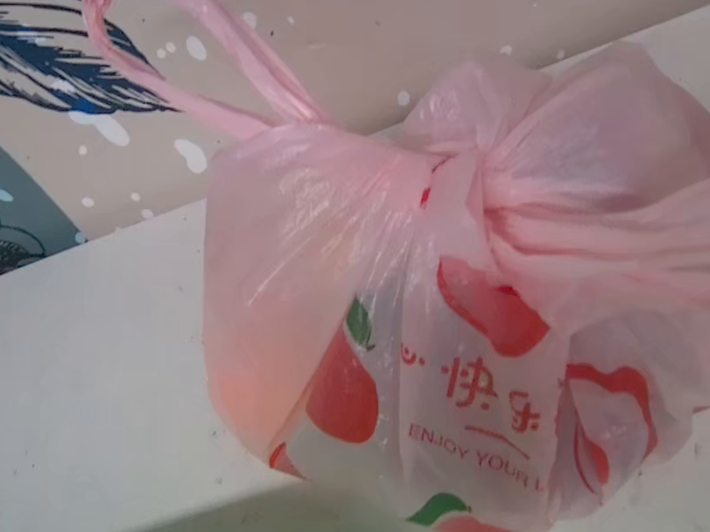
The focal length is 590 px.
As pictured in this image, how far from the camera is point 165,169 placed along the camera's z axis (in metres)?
0.48

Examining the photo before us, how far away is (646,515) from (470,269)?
0.16 meters

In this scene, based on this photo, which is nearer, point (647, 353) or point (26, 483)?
point (647, 353)

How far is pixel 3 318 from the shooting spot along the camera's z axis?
471 mm

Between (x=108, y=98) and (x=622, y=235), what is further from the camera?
(x=108, y=98)

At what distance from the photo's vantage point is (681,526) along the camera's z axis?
0.808 ft

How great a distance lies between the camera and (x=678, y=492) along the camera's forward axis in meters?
0.26

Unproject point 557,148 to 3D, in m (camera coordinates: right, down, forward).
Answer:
(0.067, -0.035, 0.196)

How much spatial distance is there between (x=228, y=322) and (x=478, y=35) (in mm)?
284

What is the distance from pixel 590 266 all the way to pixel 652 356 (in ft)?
0.16

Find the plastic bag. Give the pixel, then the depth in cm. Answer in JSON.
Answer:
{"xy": [472, 311], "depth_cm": 19.2}

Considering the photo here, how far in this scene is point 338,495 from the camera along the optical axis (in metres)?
0.31

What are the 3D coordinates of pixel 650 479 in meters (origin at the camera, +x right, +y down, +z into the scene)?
(0.142, 0.096, 0.262)

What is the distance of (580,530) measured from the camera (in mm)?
259

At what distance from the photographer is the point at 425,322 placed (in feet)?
0.67

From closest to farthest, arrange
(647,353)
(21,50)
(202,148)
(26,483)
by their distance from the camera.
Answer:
(647,353) → (26,483) → (21,50) → (202,148)

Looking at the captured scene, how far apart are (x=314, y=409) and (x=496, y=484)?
0.09m

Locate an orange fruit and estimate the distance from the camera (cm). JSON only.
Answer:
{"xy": [256, 392], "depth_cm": 27.7}

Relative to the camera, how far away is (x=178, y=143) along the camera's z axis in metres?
0.47
